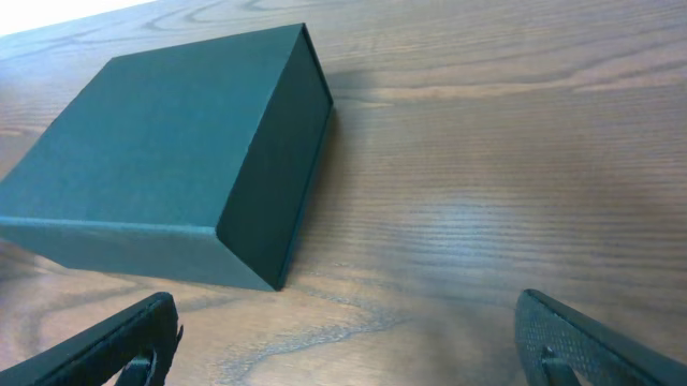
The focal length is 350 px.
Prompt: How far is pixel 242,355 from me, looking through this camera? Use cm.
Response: About 21.3 cm.

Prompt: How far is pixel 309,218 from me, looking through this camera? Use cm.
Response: About 25.9 cm.

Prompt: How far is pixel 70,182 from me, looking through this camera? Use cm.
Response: About 22.2 cm.

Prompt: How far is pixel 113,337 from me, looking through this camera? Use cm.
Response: About 7.0 cm.

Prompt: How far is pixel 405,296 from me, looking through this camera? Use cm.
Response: About 20.7 cm.

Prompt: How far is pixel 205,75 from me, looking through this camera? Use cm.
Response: About 25.5 cm.

